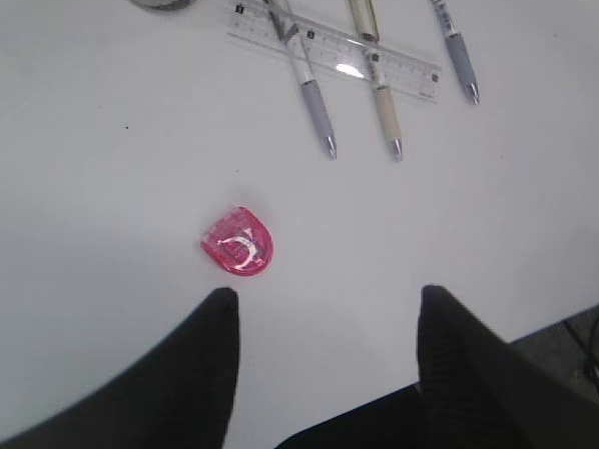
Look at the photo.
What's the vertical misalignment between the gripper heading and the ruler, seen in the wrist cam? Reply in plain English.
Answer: Looks like 4.1 cm up.
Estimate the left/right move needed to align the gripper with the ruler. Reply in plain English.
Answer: Looks like 0.8 cm to the right.
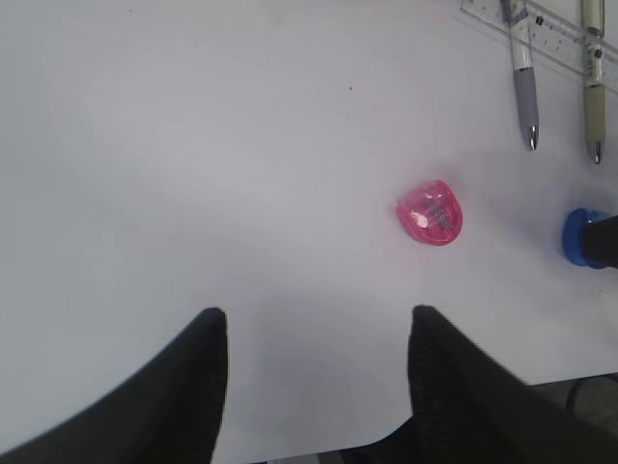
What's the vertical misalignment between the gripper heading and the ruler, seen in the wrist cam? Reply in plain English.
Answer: Looks like 6.7 cm up.
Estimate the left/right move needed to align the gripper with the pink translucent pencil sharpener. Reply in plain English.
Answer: Looks like 7.5 cm to the right.
